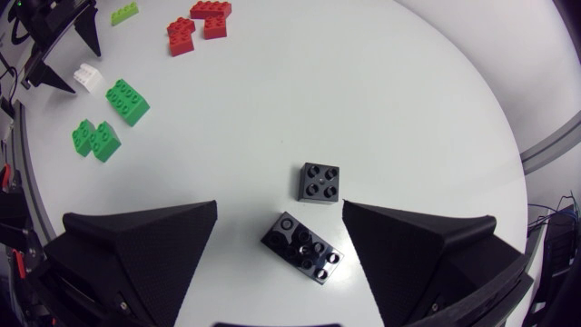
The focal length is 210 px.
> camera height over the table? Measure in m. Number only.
0.181
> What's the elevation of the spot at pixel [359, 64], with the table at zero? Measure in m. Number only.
0.000
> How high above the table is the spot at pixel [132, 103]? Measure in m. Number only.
0.019
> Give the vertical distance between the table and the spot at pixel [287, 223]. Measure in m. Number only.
0.016
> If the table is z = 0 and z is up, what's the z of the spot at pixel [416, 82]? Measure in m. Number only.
0.000
